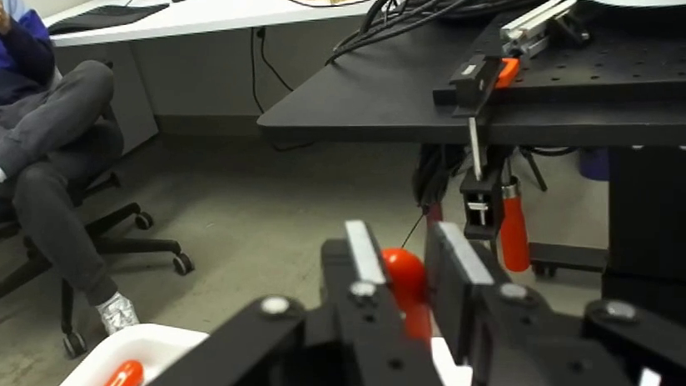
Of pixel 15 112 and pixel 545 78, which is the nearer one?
pixel 545 78

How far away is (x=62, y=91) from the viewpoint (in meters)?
1.42

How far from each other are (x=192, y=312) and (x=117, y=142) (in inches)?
20.76

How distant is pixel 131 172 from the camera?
2705 millimetres

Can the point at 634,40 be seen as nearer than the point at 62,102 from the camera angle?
Yes

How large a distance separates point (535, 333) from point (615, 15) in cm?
49.4

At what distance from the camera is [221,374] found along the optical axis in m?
0.10

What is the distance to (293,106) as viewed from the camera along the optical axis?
0.56m

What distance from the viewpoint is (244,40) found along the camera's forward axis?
2.48 meters

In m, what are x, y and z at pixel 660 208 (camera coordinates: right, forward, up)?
(0.249, 0.510, -0.013)

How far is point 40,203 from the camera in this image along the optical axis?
4.435 feet

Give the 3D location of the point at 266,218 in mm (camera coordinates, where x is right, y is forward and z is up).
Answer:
(-261, 2062, -88)

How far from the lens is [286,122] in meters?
0.53

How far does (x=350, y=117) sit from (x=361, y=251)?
36.8 cm

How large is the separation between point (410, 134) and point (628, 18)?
0.22 m

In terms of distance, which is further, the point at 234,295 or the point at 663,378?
the point at 234,295

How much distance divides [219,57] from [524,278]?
1.63 meters

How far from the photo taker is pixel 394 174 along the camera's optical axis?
2150 millimetres

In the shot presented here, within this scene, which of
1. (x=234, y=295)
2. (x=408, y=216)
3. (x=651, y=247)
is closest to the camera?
(x=651, y=247)

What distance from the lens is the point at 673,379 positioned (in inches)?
4.48

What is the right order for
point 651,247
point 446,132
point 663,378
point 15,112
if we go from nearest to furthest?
point 663,378 → point 446,132 → point 651,247 → point 15,112

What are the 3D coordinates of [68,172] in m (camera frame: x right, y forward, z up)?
(-0.687, 1.474, 0.050)

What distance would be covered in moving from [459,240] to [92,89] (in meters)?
1.47
